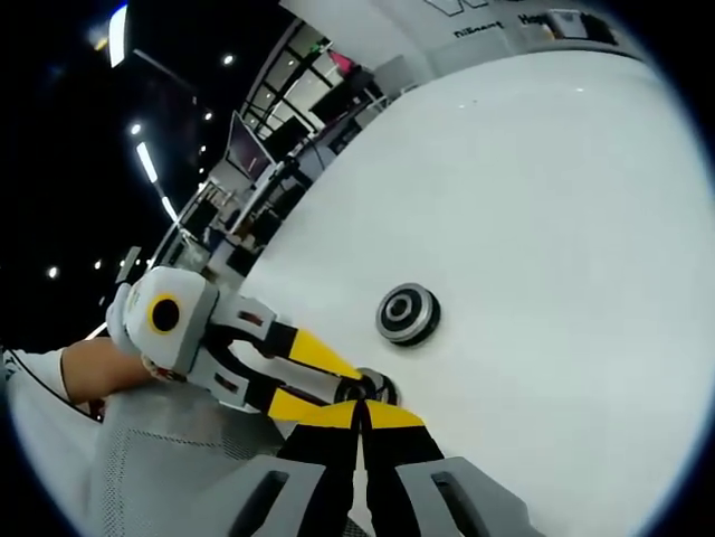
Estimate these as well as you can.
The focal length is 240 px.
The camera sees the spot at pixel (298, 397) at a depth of 5 in.
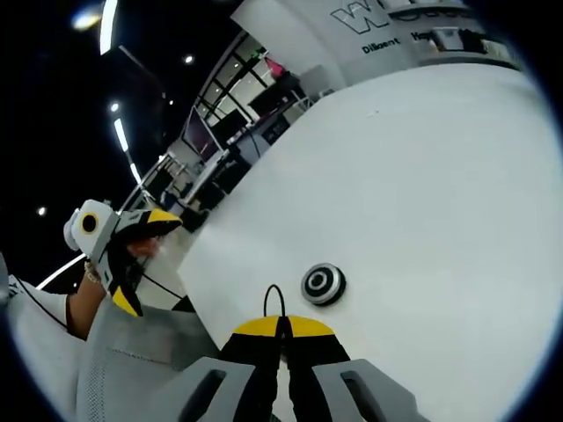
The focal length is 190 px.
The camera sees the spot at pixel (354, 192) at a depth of 10 in.
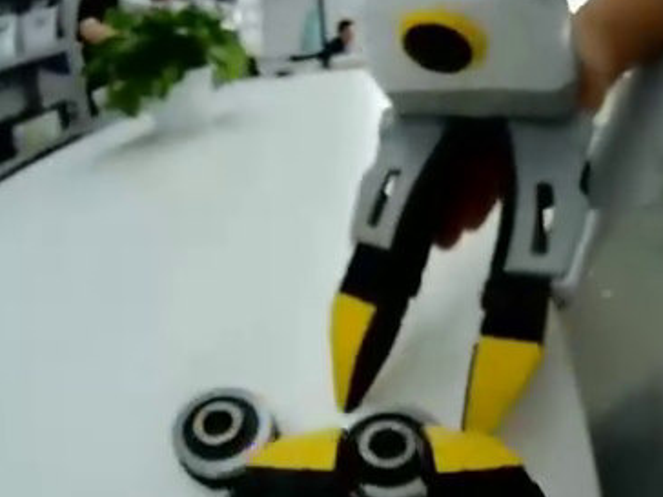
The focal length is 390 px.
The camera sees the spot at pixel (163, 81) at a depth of 26 in.
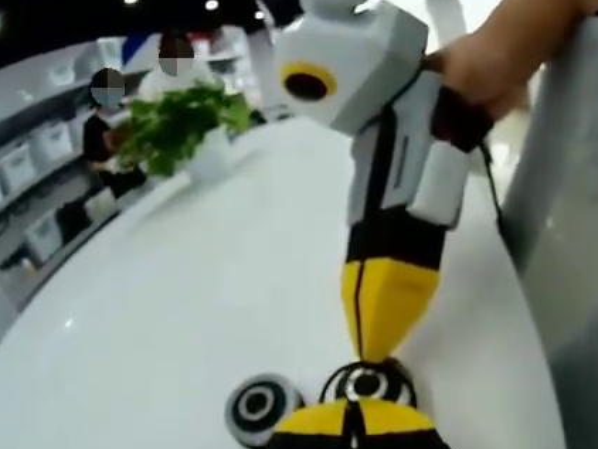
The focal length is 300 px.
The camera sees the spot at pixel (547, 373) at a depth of 4 in.
